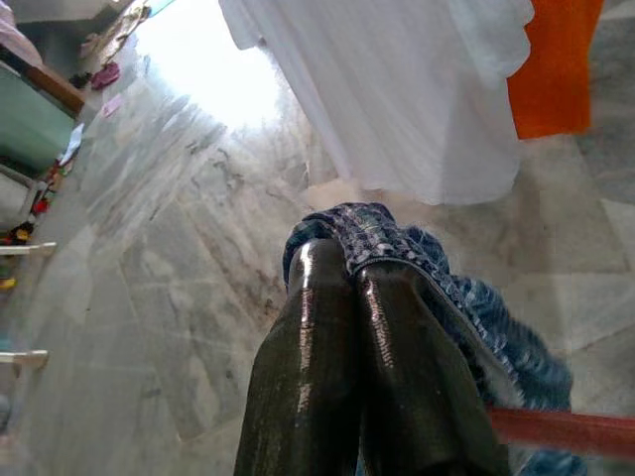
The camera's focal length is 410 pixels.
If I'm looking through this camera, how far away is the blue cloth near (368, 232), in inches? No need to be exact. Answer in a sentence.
The blue cloth near (368, 232) has a depth from the camera of 4 in.

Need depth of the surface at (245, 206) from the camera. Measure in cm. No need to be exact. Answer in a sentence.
The surface at (245, 206) has a depth from the camera of 120 cm.

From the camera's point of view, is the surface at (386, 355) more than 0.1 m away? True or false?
False

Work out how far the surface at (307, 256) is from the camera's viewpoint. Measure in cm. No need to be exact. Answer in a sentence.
The z-distance from the camera to the surface at (307, 256) is 8 cm.

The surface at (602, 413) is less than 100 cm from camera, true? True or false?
True

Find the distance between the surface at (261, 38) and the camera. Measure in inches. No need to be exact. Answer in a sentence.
Along the camera's viewing axis, the surface at (261, 38) is 28 in out.

